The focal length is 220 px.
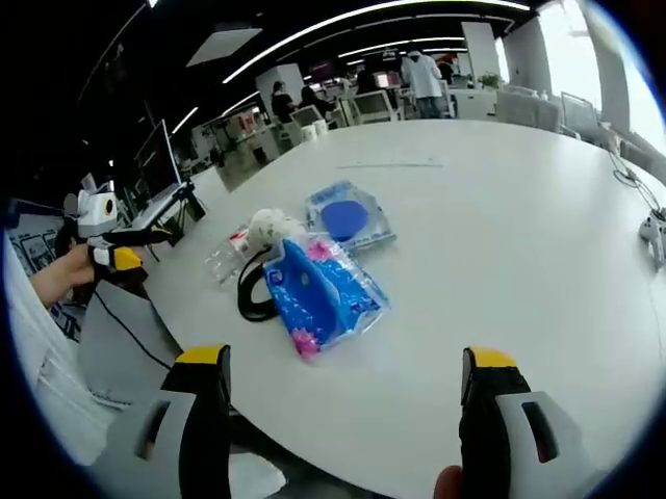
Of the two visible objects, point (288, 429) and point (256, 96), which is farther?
point (256, 96)

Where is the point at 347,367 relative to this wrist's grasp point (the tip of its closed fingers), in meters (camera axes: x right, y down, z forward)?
(-0.008, 0.057, 0.068)

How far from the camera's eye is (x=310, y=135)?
999mm

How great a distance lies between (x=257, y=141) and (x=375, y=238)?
4975 millimetres

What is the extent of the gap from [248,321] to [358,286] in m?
0.161

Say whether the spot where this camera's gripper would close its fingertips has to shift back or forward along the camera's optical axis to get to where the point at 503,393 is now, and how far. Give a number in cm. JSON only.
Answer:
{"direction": "back", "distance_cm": 7.8}

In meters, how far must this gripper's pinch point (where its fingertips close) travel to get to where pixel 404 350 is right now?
0.089

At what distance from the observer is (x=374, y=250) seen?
0.307m

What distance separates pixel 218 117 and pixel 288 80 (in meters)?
1.967

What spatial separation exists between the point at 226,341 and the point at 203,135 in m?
5.649

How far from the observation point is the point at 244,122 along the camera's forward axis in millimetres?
4338

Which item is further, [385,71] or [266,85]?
[266,85]

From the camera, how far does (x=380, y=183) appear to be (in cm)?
45.0

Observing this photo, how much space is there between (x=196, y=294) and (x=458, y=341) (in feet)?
1.414

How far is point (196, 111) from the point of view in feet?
11.500

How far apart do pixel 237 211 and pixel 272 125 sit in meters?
4.255

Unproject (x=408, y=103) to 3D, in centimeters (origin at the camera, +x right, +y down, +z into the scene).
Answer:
(87.9, -204.9, 240.0)

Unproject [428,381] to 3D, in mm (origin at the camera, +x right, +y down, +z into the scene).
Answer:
(76, 115, 163)

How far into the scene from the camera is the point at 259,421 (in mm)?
165

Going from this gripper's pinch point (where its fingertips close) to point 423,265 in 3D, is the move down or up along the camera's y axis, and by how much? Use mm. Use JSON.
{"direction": "up", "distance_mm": 40}

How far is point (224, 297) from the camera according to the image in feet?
1.048

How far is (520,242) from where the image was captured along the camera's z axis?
0.770 feet

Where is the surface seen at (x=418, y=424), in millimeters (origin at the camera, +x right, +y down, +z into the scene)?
(63, 145, 136)

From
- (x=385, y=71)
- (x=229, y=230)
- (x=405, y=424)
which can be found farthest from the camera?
(x=385, y=71)

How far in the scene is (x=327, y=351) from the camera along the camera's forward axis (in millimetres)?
214

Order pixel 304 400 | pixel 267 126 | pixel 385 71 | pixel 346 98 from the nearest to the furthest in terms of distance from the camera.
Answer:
1. pixel 304 400
2. pixel 385 71
3. pixel 346 98
4. pixel 267 126

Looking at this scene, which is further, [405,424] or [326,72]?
[326,72]
